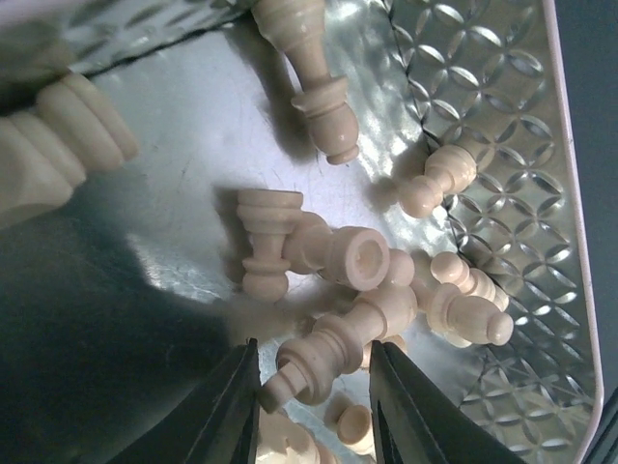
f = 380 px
Please determine how far apart the point at 494,28 and the point at 250,168 are.
a) 17 centimetres b) 7 centimetres c) 27 centimetres d) 11 centimetres
-> b) 7 centimetres
Estimate how far the point at 412,77 lies from the point at 508,25 in the physical scene.
a) 2 centimetres b) 3 centimetres
-> b) 3 centimetres
depth from camera for the point at 494,28
a) 5 centimetres b) 10 centimetres
-> b) 10 centimetres
If I'm looking through this camera, how far away is the point at 250,168?
a) 3 centimetres b) 2 centimetres c) 10 centimetres d) 5 centimetres
-> c) 10 centimetres
Between the point at 412,77 and the point at 149,153, what's closest to the camera?
a) the point at 412,77 b) the point at 149,153
-> b) the point at 149,153
From where this photo was taken, how far away is the point at 382,417?
a) 8 centimetres b) 4 centimetres
-> a) 8 centimetres
